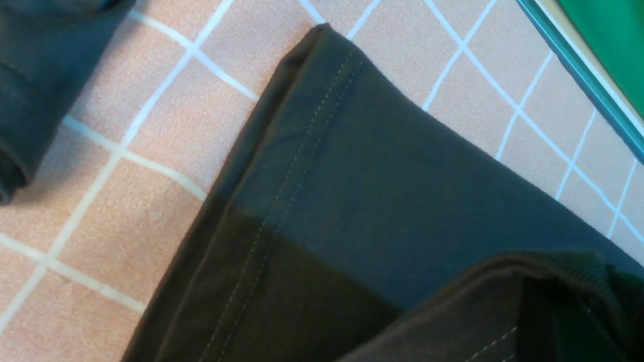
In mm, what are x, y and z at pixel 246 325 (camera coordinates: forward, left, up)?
(201, 25, -49)

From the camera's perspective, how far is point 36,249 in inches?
6.66

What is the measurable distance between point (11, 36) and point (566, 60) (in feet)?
0.81

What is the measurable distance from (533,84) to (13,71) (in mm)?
223

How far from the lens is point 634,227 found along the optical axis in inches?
12.89

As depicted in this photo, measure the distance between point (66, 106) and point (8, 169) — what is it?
0.076 feet

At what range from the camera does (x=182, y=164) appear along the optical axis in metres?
0.19

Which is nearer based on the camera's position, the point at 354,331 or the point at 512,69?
the point at 354,331

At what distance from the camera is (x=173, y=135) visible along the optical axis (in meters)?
0.19

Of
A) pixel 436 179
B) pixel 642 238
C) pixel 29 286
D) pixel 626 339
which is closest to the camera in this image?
pixel 626 339

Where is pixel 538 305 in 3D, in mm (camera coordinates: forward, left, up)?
(104, -39, -22)

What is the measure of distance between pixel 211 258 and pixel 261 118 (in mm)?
50

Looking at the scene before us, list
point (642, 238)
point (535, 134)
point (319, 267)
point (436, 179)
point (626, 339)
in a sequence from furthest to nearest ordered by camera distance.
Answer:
1. point (642, 238)
2. point (535, 134)
3. point (436, 179)
4. point (319, 267)
5. point (626, 339)

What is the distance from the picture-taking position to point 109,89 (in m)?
0.18

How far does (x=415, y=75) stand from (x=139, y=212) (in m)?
0.12

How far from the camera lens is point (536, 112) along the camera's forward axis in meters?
0.28

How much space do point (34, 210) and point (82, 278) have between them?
0.93 inches

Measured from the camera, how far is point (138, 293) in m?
0.18

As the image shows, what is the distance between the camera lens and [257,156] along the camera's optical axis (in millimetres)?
203

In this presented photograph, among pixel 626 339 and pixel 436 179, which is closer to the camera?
pixel 626 339

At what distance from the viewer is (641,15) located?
27.6 centimetres

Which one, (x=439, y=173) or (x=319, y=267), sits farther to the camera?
(x=439, y=173)

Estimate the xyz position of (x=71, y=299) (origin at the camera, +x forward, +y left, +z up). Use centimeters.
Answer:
(17.4, 7.1, -3.4)
